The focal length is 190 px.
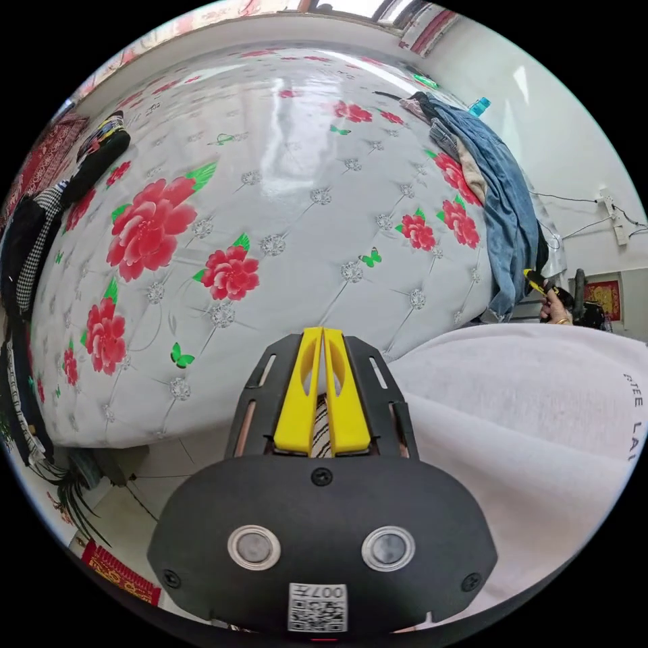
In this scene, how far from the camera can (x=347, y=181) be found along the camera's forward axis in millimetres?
310

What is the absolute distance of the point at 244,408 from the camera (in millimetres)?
70

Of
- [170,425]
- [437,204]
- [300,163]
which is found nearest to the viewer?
[170,425]

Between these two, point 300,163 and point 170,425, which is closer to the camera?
point 170,425

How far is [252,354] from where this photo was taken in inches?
10.29

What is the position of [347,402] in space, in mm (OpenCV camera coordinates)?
(9, 31, 76)

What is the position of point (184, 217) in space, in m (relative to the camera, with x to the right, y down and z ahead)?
(-0.246, -0.194, 0.243)

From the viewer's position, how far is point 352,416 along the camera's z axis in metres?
0.07

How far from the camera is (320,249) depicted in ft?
0.96

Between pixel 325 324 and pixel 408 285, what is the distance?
0.17 meters

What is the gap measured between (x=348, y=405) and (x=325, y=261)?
10.15 inches

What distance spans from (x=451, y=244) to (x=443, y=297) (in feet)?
0.47

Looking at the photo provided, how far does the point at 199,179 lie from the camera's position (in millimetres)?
247

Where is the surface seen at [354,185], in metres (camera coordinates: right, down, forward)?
(0.056, -0.284, 0.312)

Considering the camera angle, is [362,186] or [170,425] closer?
[170,425]

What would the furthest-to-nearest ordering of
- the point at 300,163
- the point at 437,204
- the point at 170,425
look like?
1. the point at 437,204
2. the point at 300,163
3. the point at 170,425

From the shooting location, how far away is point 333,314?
290mm

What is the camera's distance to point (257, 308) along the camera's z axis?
0.27 meters

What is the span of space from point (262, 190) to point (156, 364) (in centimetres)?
34.2

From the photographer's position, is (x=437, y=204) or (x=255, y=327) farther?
(x=437, y=204)

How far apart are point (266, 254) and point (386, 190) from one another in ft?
0.94

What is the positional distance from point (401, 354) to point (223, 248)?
346mm

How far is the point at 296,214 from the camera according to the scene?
0.28 m
